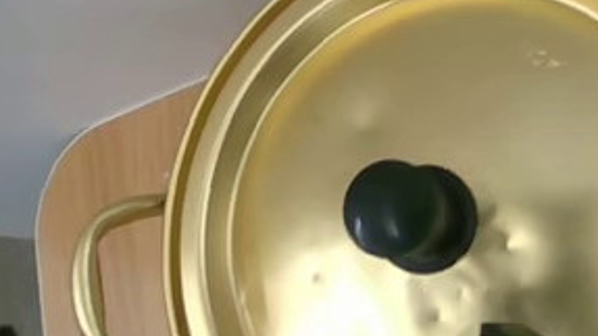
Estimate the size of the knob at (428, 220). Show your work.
Real size ≈ 3.3 cm
Opposite edges: (343, 199), (475, 232)
Apparent size = sqrt((475 - 343)^2 + (232 - 199)^2) = 136 px
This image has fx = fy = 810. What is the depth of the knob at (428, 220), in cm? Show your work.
Depth = focal length * real size / apparent size = 810 * 3.3 / 136 = 19.7 cm
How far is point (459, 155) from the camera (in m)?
0.214
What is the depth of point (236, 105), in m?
0.247
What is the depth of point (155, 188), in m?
0.360
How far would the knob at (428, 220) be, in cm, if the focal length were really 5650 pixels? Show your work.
Depth = focal length * real size / apparent size = 5650 * 3.3 / 136 = 137.1 cm
